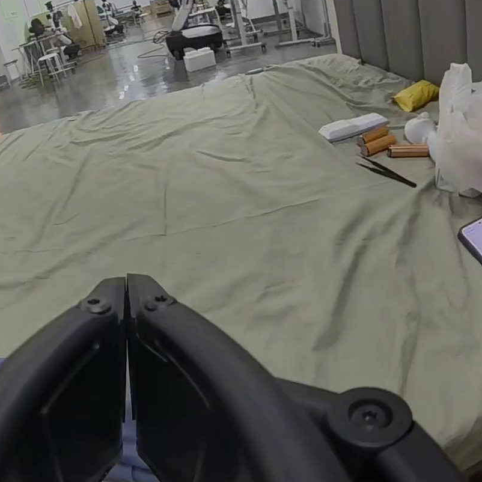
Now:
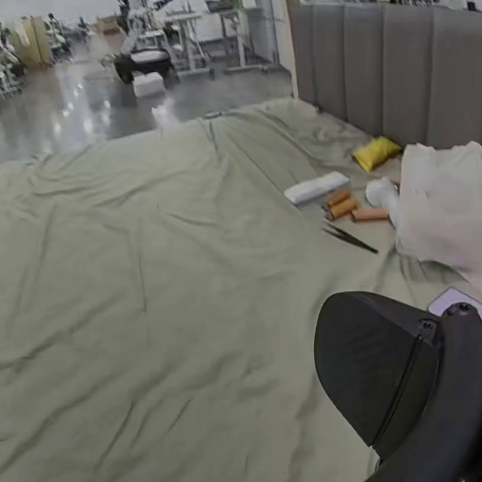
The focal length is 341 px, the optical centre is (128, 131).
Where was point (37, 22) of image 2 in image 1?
[89, 4]
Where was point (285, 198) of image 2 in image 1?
[319, 135]
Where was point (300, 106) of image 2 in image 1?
[343, 59]
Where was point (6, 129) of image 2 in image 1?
[60, 106]
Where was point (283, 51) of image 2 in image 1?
[331, 18]
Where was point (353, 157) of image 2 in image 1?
[392, 100]
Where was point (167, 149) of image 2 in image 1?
[206, 100]
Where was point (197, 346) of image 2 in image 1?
[213, 268]
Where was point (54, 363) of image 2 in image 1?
[65, 282]
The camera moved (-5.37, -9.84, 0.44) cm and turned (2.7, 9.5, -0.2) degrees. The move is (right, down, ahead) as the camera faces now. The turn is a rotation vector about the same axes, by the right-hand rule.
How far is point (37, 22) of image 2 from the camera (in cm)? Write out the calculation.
Same point in image 1: (89, 4)
Lens distortion: too large to triangulate
Estimated depth ≈ 661.1 cm
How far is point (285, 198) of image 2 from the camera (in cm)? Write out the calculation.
Same point in image 1: (319, 135)
Lens distortion: too large to triangulate
Estimated depth ≈ 65.1 cm
